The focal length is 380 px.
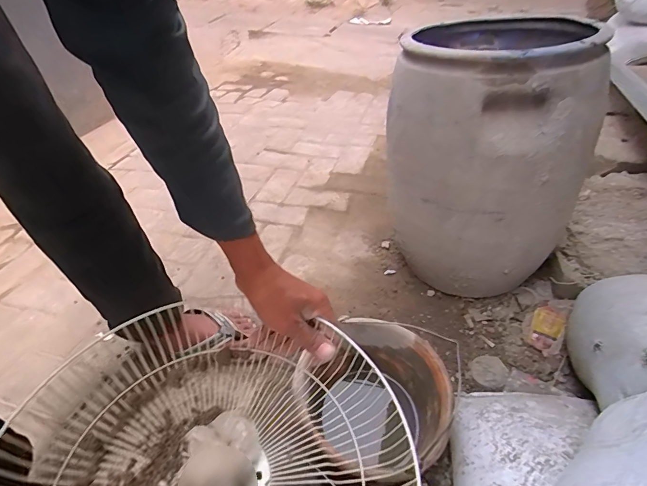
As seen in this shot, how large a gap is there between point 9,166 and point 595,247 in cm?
102.2

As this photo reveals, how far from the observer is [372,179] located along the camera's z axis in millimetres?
1231

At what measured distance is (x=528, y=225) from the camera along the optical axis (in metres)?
0.652

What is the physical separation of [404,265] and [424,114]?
0.408 m

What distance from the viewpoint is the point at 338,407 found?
39.9 cm

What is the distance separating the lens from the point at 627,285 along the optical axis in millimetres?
600

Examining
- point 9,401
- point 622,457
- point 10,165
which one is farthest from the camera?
point 9,401

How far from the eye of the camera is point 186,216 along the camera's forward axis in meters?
0.418

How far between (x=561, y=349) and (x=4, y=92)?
92.7cm

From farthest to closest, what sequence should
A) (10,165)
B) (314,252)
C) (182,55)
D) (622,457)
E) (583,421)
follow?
(314,252)
(583,421)
(10,165)
(622,457)
(182,55)

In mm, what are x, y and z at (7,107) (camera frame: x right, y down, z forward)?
(-348, -149, 421)

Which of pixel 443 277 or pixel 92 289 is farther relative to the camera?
pixel 443 277

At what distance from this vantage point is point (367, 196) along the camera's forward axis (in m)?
1.167

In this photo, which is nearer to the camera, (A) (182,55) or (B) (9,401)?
(A) (182,55)

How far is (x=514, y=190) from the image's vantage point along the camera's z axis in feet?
2.062

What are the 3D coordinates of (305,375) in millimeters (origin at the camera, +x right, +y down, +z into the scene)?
(-20, 148, 424)

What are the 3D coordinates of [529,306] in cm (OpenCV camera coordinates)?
(43.2, 13.2, 78.5)

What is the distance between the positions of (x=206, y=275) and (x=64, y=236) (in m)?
0.442

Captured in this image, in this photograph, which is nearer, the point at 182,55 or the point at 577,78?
the point at 182,55

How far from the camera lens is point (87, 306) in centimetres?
90.6

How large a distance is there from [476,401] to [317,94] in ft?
5.380

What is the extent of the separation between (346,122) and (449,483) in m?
1.380

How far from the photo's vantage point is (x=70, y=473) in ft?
1.129
